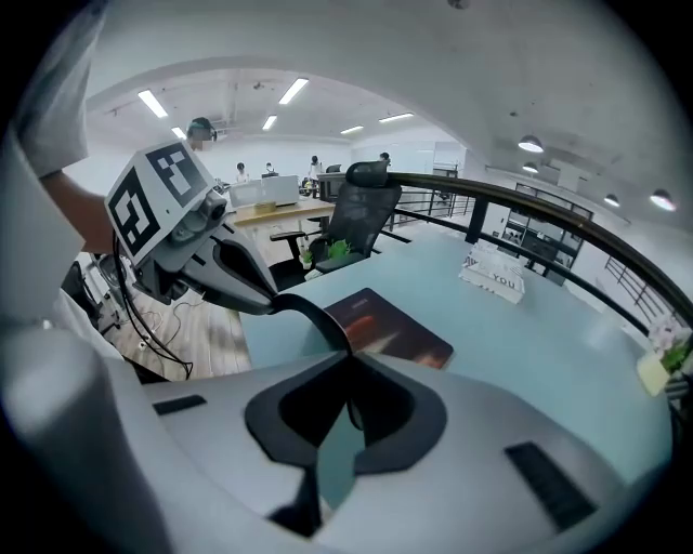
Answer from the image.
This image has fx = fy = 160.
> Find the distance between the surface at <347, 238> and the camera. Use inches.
Around 40.5 in
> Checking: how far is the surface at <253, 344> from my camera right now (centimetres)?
Around 21.5 cm
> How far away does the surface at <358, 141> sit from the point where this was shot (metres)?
Around 5.299 m
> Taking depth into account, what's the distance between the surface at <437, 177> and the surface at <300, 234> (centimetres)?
Around 88.3 cm
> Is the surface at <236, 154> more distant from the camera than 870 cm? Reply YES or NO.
NO
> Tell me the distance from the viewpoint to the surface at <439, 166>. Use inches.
Around 164.9 in
